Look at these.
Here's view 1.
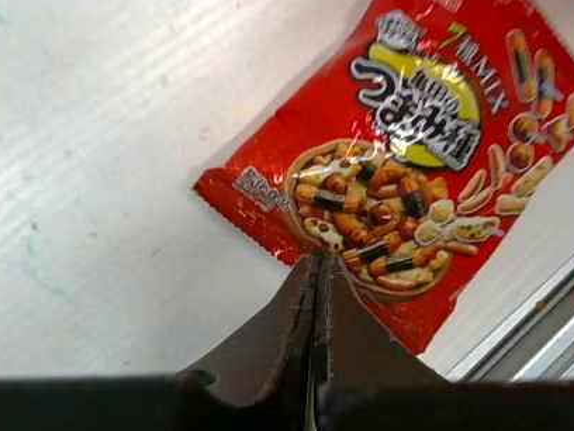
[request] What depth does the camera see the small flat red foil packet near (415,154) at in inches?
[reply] 8.1 inches
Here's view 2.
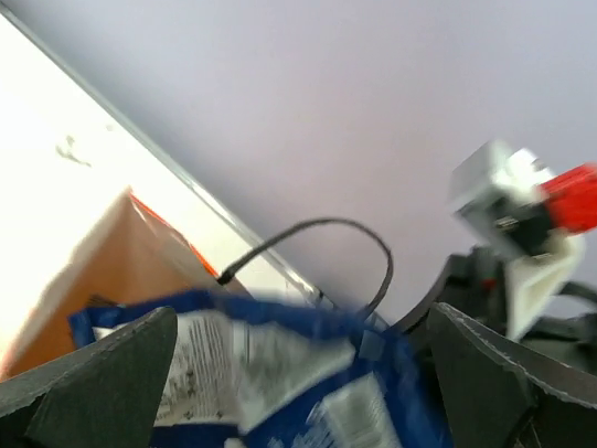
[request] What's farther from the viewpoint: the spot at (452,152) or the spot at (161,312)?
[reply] the spot at (452,152)
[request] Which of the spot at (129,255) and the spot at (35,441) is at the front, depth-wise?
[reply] the spot at (35,441)
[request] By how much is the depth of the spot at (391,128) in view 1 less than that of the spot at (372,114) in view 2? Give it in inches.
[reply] 12.9 inches
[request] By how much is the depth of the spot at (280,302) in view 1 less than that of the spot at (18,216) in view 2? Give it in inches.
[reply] 14.1 inches
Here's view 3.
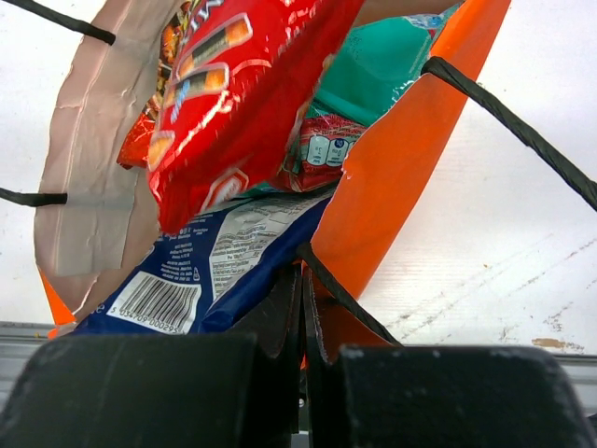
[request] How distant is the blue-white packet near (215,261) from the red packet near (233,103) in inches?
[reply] 3.4 inches
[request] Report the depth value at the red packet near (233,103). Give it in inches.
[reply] 3.8 inches
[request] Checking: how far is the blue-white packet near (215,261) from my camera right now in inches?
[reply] 6.4 inches
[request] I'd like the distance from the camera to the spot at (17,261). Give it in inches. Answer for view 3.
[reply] 17.2 inches
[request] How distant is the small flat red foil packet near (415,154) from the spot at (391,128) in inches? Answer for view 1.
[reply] 0.5 inches
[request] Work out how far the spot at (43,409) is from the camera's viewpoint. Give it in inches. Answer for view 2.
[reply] 3.0 inches
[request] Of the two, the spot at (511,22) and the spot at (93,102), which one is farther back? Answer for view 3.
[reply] the spot at (511,22)
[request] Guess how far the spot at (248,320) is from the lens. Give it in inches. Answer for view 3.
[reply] 3.5 inches
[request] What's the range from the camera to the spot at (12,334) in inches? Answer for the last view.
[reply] 17.5 inches
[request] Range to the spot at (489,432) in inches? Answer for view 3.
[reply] 1.1 inches
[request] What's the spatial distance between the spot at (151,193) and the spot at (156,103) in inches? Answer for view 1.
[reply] 1.4 inches
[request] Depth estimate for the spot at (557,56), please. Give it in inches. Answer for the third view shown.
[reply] 13.9 inches
